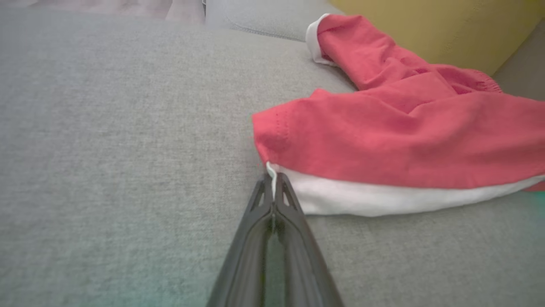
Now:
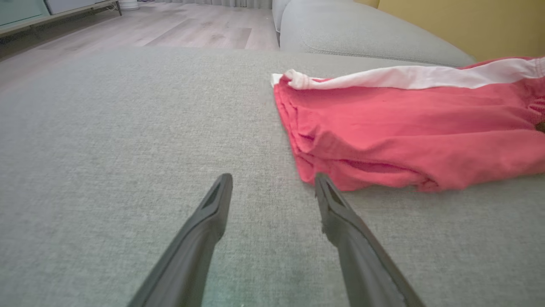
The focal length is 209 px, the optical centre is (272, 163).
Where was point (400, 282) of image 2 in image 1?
on the gripper
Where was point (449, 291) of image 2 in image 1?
out of view
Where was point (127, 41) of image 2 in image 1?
out of view
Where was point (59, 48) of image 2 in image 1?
out of view
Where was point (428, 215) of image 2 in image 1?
[363, 271]
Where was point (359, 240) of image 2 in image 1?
on the gripper
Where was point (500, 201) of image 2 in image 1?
[439, 228]
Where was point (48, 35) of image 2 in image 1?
out of view
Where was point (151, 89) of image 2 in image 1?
out of view
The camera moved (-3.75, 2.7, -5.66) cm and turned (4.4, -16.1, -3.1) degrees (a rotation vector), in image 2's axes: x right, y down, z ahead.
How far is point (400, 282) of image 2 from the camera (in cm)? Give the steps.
Same point in image 1: it moves with the camera, so can't triangulate
Depth ≈ 5.6 cm
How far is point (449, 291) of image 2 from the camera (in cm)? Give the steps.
Same point in image 1: out of view, so can't triangulate
Depth ≈ 10.8 cm
